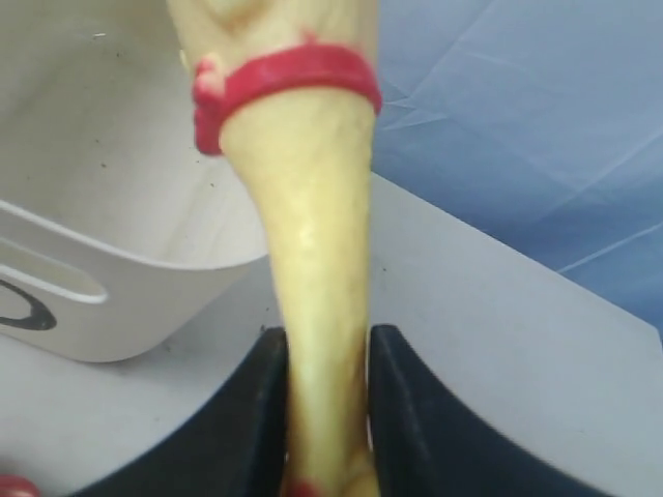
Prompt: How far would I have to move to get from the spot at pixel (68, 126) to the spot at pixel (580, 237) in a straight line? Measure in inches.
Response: 22.2

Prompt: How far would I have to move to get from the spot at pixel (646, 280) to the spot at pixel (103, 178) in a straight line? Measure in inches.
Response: 26.1

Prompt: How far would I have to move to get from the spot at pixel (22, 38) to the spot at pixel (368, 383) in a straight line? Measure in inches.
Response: 12.5

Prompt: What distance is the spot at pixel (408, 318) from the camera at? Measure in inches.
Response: 15.2

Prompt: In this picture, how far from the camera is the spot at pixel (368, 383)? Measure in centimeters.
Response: 10.5

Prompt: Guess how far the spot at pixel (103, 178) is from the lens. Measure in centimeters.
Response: 31.1

